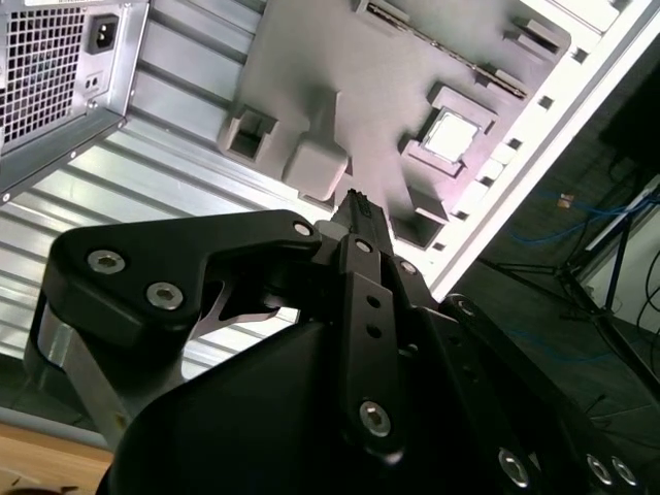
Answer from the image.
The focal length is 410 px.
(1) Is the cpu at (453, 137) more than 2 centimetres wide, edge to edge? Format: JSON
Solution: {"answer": true}
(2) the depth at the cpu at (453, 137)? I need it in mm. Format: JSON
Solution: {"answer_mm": 335}
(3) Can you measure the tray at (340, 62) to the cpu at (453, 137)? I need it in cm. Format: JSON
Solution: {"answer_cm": 10.9}
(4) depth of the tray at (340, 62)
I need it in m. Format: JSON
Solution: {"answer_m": 0.319}
